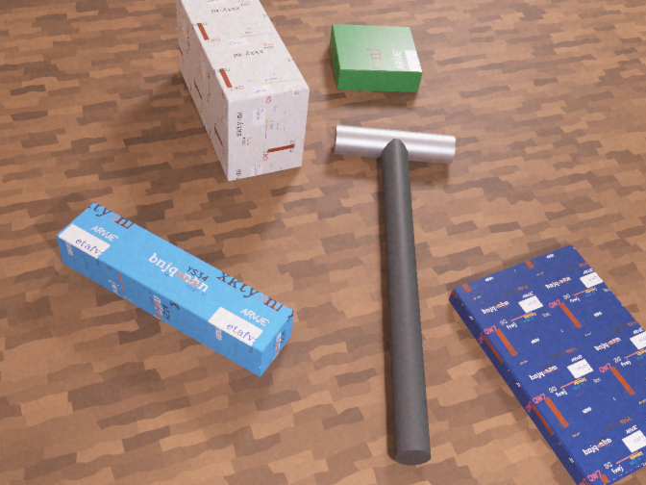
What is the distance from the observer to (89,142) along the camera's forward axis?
0.682 m

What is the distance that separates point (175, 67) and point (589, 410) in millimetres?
503

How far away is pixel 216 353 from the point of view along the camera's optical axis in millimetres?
557

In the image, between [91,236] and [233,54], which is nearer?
[91,236]

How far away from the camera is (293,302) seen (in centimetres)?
59.2

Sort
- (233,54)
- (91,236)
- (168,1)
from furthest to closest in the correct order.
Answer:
(168,1)
(233,54)
(91,236)

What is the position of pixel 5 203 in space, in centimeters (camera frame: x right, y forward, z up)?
(-26.0, 62.8, 3.2)

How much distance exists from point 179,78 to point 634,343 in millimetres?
485

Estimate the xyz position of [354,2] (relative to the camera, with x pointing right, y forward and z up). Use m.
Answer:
(0.036, 0.869, 0.277)

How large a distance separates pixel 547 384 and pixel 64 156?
0.446 metres

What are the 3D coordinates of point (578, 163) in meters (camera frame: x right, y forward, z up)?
(0.250, 0.731, 0.078)

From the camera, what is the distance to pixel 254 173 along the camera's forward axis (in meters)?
0.673

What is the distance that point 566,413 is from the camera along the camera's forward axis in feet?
1.753

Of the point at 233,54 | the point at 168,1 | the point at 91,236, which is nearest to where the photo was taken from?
the point at 91,236

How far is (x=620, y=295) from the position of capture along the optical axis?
0.629 metres

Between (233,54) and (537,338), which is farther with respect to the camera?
(233,54)

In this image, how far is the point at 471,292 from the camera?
1.955 feet

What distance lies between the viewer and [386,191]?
65.2cm

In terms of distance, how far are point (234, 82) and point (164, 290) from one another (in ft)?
0.600

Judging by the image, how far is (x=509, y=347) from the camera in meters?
0.565

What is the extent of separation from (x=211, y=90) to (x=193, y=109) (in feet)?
0.263

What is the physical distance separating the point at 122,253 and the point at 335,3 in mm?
443
